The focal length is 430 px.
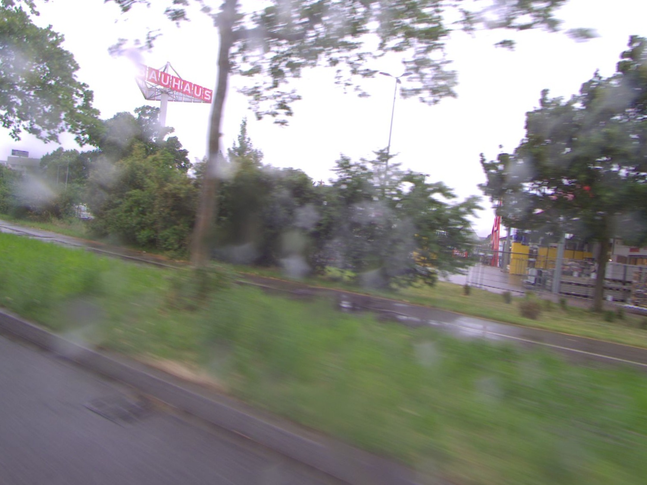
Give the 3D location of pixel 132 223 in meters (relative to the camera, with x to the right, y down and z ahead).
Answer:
(-7.47, -0.73, 17.14)

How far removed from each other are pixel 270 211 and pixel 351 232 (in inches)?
112

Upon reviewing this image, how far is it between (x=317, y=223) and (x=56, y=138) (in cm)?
937

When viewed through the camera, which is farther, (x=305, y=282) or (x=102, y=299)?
(x=305, y=282)

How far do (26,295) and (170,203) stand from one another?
35.6ft

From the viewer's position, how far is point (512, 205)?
1580 centimetres

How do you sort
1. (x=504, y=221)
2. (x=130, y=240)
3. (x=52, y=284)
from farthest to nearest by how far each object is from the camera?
(x=130, y=240) → (x=504, y=221) → (x=52, y=284)

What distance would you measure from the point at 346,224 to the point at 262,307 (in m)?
7.44

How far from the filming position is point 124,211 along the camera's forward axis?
59.1ft

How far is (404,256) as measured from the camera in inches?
499

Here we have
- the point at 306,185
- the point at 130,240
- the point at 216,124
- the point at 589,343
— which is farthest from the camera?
the point at 130,240

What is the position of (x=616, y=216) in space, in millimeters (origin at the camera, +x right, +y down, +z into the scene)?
(9278, -781, 13048)

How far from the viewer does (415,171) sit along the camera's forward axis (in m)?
13.1

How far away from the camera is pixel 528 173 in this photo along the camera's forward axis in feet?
47.7

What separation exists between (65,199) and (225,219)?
19.7 meters

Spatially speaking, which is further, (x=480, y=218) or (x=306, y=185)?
(x=306, y=185)

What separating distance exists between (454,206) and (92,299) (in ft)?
31.9

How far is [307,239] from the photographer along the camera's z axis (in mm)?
14245

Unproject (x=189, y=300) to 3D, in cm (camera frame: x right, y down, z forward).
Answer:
(-194, 81, 627)

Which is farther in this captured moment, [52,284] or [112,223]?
[112,223]

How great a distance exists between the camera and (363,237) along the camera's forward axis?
523 inches

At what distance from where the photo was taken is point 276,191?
50.6 ft

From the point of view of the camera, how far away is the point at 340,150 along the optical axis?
12365 mm
